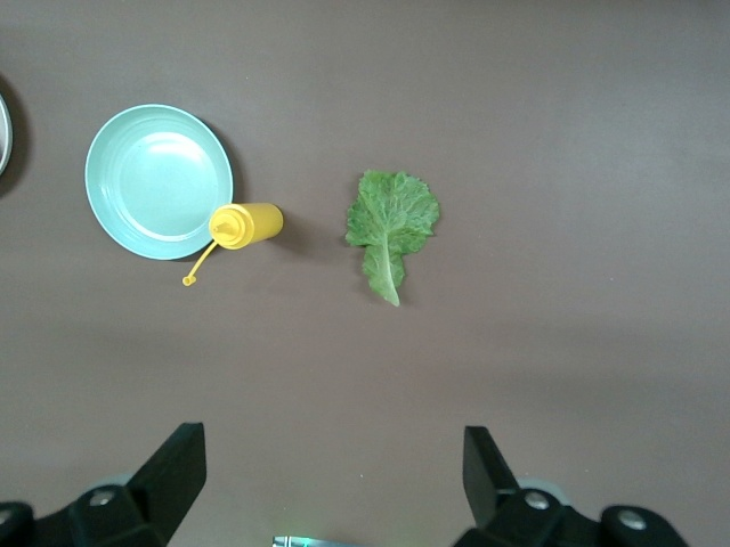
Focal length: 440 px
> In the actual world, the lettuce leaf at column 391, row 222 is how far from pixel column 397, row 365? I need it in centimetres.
20.2 centimetres.
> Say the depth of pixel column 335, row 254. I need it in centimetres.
60.1 centimetres.
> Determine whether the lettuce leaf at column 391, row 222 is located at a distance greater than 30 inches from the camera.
Nope.
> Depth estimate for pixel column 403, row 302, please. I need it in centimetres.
60.6 centimetres.
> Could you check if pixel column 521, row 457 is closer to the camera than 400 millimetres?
Nope.
